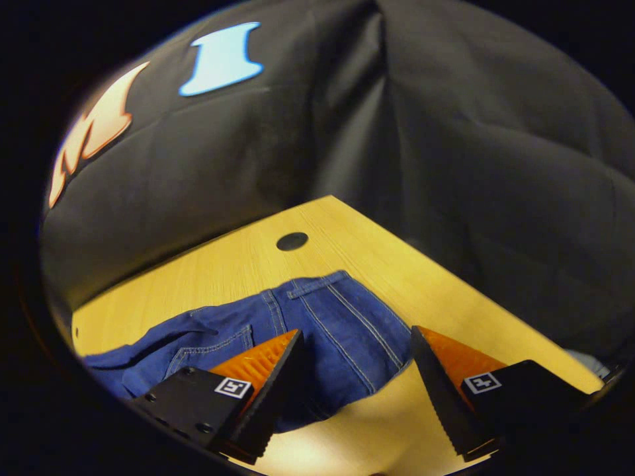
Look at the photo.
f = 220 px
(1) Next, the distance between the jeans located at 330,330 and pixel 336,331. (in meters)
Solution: 0.006 meters.
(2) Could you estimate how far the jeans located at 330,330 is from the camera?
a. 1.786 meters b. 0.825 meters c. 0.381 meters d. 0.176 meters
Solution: d
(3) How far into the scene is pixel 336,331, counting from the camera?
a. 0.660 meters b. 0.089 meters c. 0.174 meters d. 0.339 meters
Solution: c
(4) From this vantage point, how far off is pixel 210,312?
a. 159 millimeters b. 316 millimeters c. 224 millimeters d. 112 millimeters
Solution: c
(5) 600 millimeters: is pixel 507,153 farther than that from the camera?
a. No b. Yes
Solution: a
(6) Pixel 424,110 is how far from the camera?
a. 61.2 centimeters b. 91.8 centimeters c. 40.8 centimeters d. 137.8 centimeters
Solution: c
